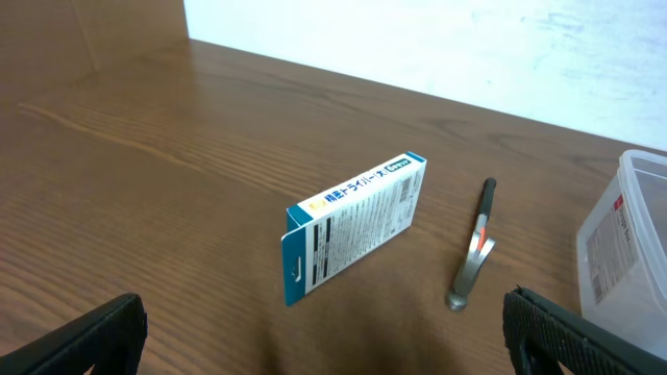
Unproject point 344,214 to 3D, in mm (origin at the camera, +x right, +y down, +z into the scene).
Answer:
(6, 19, 248)

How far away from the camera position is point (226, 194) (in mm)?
351

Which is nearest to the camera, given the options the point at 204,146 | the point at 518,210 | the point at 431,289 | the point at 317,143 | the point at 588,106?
the point at 431,289

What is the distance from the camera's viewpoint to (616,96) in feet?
1.62

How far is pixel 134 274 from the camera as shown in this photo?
0.880ft

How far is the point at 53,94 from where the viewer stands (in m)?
0.47

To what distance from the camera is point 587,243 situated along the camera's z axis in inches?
12.21

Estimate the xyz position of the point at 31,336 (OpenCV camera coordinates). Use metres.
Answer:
(-0.204, 0.100, 0.226)

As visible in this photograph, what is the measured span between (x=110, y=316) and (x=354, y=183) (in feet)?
0.65

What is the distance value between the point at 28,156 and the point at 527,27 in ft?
2.15

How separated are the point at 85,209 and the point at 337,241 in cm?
24.3

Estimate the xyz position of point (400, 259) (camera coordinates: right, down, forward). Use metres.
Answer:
(0.059, 0.065, 0.306)

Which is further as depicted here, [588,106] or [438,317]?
[588,106]

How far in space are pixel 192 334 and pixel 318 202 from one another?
0.13 meters

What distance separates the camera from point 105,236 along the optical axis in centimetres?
29.4

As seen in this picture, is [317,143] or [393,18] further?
[393,18]

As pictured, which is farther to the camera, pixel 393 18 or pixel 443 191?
pixel 393 18

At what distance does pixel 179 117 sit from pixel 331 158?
8.67 inches

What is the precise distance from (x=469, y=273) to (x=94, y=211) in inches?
13.52

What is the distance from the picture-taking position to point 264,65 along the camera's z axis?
2.057ft

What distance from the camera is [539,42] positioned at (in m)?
0.49

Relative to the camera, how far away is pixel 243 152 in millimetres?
409

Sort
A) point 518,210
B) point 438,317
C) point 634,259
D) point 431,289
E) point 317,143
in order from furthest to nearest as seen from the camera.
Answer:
1. point 317,143
2. point 518,210
3. point 431,289
4. point 438,317
5. point 634,259
